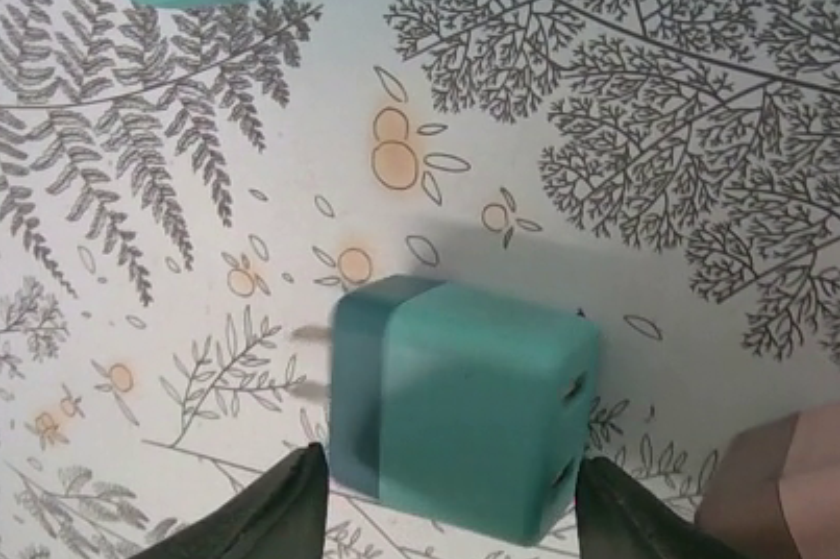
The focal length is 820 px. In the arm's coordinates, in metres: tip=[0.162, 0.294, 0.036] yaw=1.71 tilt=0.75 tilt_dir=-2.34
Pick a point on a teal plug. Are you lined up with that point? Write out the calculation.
Teal plug: pixel (463, 386)
Going straight down, the gripper lands at: (451, 473)
Error right in the image ≈ 0.002 m
Error up in the image ≈ 0.018 m
Image right, in the arm's axes = (cos(yaw), sin(yaw)) = (cos(1.71), sin(1.71)) = (-0.139, 0.990)
Image up, in the arm's axes = (-sin(yaw), cos(yaw)) = (-0.990, -0.139)
Move = error right × image right + error up × image up = 0.002 × (-0.139, 0.990) + 0.018 × (-0.990, -0.139) = (-0.018, -0.001) m
New position = tip + move = (0.162, 0.294) + (-0.018, -0.001) = (0.144, 0.293) m
Length of the move = √((-0.018)² + (-0.001)²) = 0.018 m
Lined up (within 0.02 m)? 0.018 < 0.02, so yes
